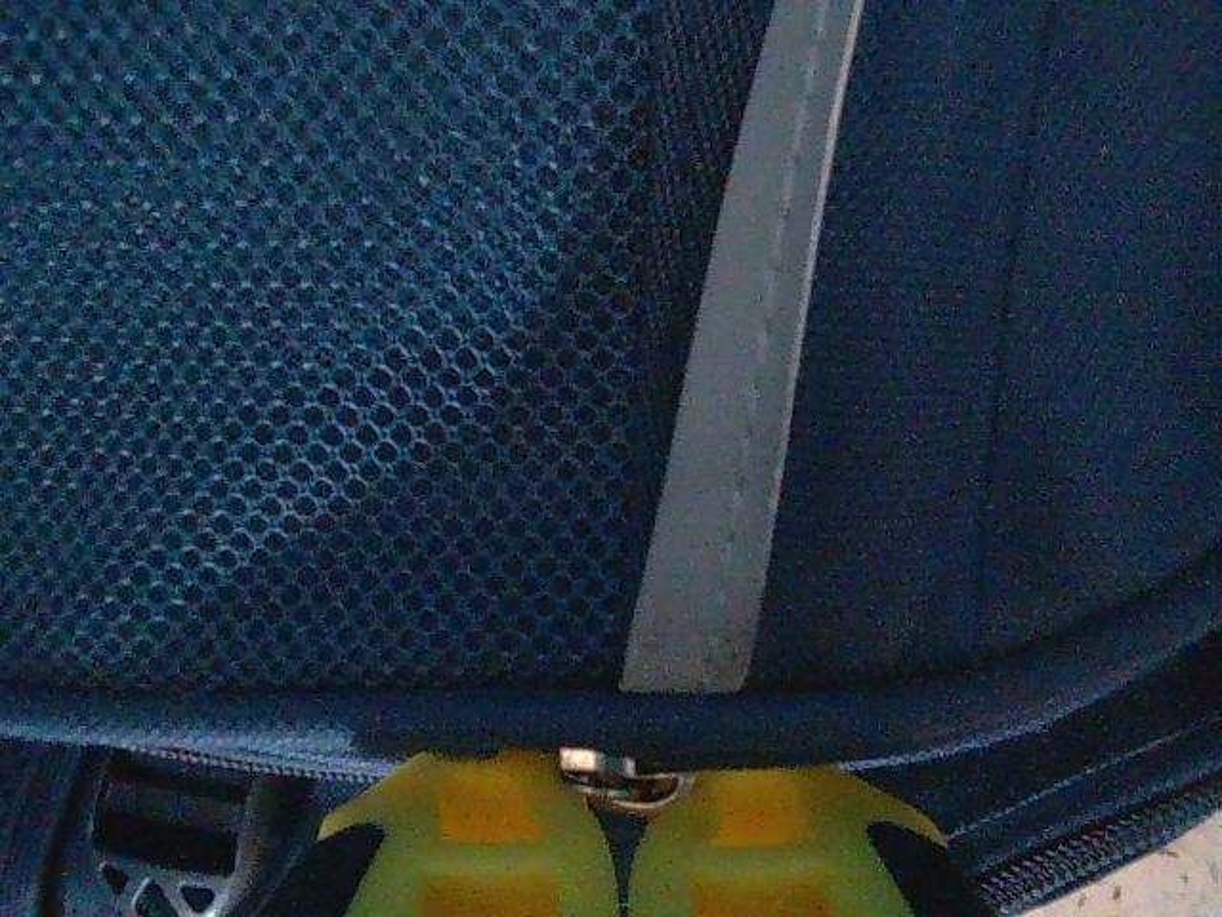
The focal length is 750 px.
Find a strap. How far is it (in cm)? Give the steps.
Location: (701, 591)
Edges: (696, 336), (799, 356)
Size in pixels = √((799 - 696)² + (356 - 336)²) = 105 px
Physical size ≈ 1.1 cm
Distance = focal length · physical size / size in pixels = 750 · 1.1 / 105 = 7.9 cm
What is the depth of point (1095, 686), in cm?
8.5
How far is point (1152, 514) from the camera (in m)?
0.098
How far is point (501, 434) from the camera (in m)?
0.083
